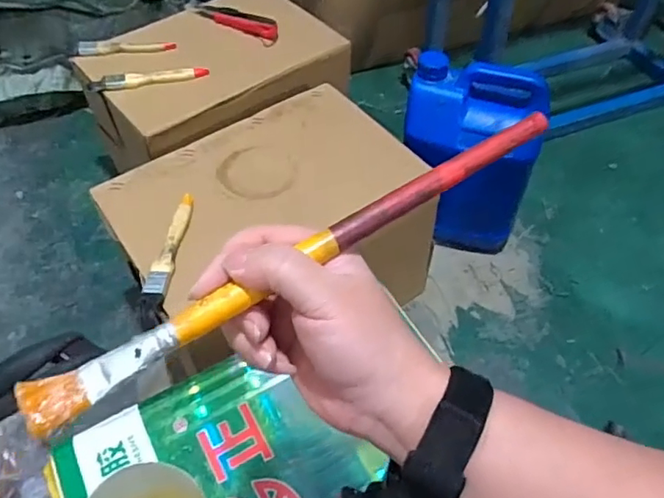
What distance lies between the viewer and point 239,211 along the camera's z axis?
63.5 cm

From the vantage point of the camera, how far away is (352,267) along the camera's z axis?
26.4 centimetres

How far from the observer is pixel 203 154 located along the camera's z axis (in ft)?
2.308

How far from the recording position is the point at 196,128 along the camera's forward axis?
2.483 ft

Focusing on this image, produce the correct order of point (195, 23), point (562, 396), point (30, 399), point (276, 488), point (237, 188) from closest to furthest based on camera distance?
1. point (30, 399)
2. point (276, 488)
3. point (237, 188)
4. point (562, 396)
5. point (195, 23)

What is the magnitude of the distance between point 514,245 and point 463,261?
91 millimetres

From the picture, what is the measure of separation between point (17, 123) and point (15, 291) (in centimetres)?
38.3

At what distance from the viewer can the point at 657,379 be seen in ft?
2.543

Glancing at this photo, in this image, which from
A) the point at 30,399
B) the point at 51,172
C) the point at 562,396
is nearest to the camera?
the point at 30,399

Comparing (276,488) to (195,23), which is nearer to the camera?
(276,488)

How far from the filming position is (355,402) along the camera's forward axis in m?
0.254

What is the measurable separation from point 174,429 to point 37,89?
0.830m

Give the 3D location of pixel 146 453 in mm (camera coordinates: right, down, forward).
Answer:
(-162, 179, 491)

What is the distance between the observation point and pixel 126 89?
775 millimetres

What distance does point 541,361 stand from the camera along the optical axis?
77.6 cm

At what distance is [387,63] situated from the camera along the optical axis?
1.081 meters

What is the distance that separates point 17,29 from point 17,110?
0.146 metres

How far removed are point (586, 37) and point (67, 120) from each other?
1.068 meters

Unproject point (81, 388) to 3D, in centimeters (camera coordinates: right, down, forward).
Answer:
(-11.0, 6.2, 24.8)

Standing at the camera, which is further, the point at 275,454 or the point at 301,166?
the point at 301,166

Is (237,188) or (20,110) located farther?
(20,110)

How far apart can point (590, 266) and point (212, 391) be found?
608 mm

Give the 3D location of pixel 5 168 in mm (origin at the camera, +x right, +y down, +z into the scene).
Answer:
(-591, -146, 1021)
